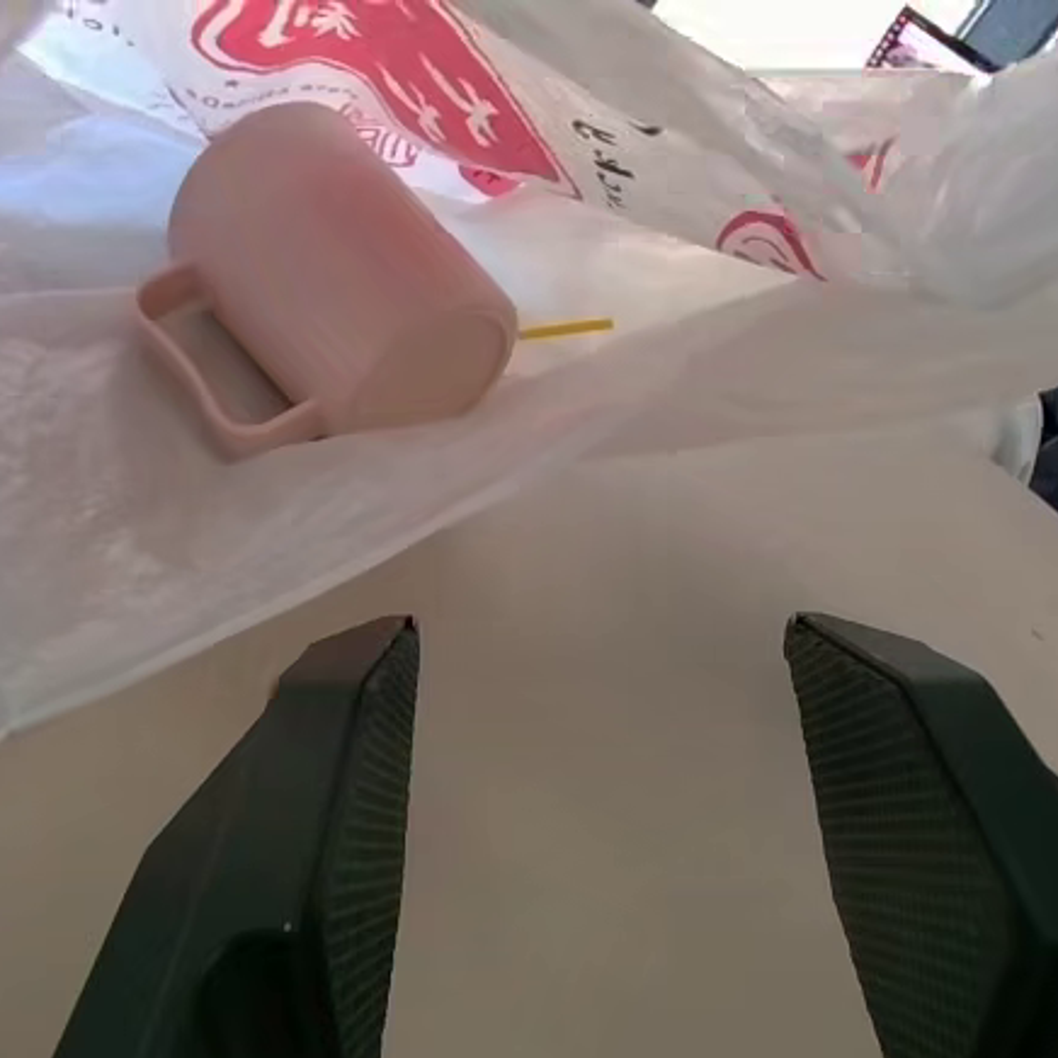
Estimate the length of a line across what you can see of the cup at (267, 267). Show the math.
True size ~ 9.1 cm
Edges: (184, 177), (411, 423)
Apparent size = sqrt((411 - 184)**2 + (423 - 177)**2) = 335 px
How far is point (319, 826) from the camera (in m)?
0.06
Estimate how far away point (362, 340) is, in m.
0.23
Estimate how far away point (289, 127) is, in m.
0.25
